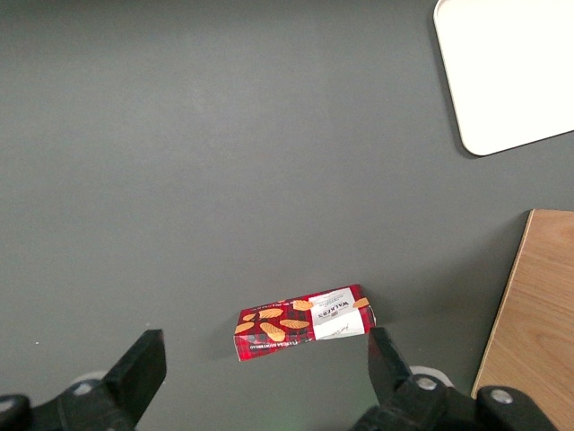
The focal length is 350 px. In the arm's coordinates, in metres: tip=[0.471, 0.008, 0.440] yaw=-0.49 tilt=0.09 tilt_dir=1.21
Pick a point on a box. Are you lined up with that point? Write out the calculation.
Box: pixel (305, 321)
Where the gripper would land: (284, 231)
Error right in the picture ~ 0.033 m
Error up in the picture ~ -0.132 m
Picture right, in the arm's axes = (cos(yaw), sin(yaw)) = (cos(-0.49), sin(-0.49)) = (0.882, -0.471)
Picture up, in the arm's axes = (-sin(yaw), cos(yaw)) = (0.471, 0.882)
Move = error right * picture right + error up * picture up = 0.033 * (0.882, -0.471) + (-0.132) * (0.471, 0.882) = (-0.033, -0.132) m
Goal = tip + move = (0.471, 0.008) + (-0.033, -0.132) = (0.438, -0.124) m
Distance to move = sqrt((-0.033)**2 + (-0.132)**2) = 0.136 m
Lined up (within 0.02 m)? 0.136 >= 0.02, so no
